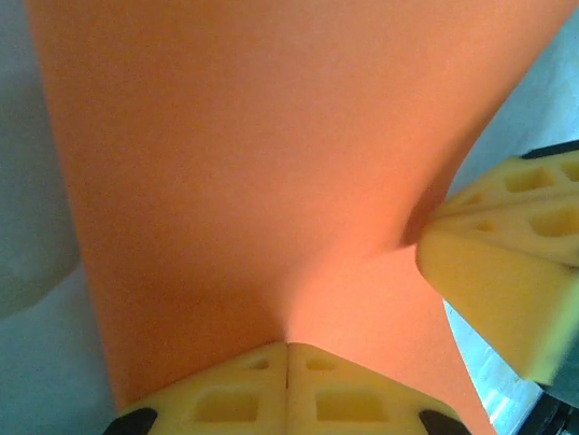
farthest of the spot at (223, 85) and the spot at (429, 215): the spot at (429, 215)
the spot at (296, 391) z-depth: 7 cm
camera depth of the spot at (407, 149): 10 cm
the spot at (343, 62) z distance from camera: 7 cm
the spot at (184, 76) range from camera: 6 cm
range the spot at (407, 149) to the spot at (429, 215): 2 cm
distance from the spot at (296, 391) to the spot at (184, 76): 5 cm
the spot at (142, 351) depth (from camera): 7 cm
